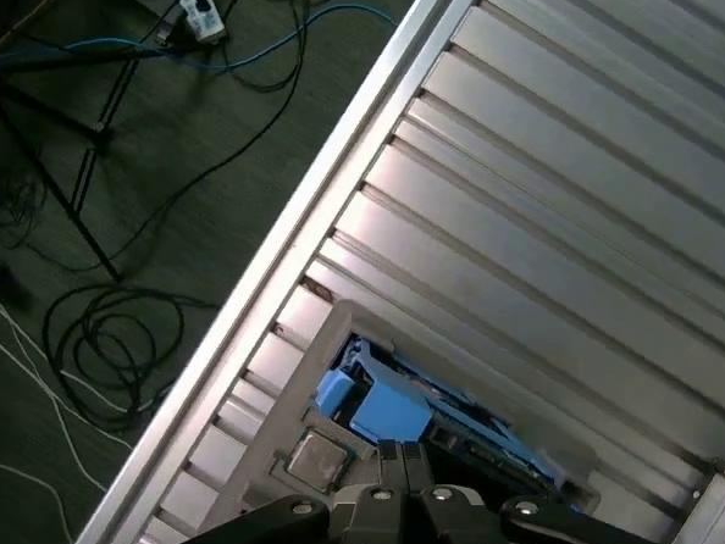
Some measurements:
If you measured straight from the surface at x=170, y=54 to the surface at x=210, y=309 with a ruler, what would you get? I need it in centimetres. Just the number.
60.9
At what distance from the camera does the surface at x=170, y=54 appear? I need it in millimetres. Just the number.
1131
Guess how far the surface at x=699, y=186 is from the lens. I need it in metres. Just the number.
0.345
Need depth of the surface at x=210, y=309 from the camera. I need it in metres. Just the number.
1.194
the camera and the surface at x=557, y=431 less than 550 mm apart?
Yes.
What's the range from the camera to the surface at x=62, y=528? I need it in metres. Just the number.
1.215
